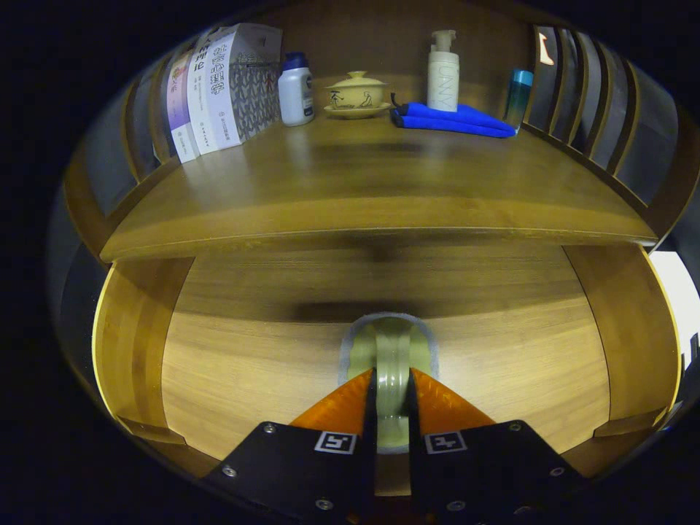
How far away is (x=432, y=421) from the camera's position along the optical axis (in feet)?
0.24

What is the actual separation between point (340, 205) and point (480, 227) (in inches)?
2.74

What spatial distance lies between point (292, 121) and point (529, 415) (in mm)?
436

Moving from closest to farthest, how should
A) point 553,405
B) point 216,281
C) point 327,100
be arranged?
1. point 553,405
2. point 216,281
3. point 327,100

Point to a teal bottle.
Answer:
(518, 98)

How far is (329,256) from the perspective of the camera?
244 mm

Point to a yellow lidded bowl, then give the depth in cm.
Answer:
[356, 95], 21.5 cm

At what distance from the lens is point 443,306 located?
0.19 meters

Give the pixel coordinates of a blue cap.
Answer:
(294,61)

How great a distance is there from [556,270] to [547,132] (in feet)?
0.85

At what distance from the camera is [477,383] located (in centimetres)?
14.4

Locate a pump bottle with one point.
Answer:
[443,73]

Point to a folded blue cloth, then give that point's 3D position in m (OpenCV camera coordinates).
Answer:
(450,120), at (0.101, -0.182, 0.200)

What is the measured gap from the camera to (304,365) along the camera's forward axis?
0.564ft

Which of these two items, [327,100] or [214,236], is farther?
[327,100]

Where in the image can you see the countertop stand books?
(214,91)

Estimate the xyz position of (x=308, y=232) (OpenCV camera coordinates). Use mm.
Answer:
(-19, -15, 106)

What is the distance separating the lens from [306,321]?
198 mm

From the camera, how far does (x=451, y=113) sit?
20.2 centimetres

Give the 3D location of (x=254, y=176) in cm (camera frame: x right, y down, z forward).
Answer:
(-7.3, -7.2, 15.6)

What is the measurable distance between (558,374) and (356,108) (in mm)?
396

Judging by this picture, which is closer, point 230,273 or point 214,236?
point 214,236

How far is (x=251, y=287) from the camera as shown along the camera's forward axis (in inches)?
8.98
